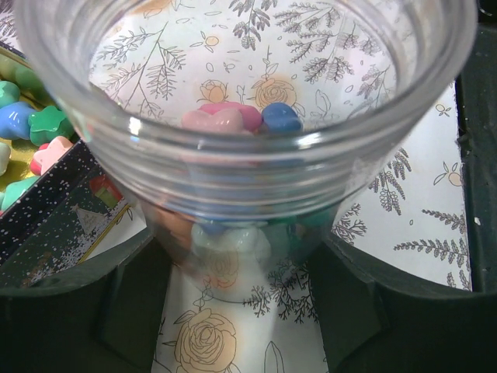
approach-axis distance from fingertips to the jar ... 134 mm.
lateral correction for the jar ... Right 90 mm.
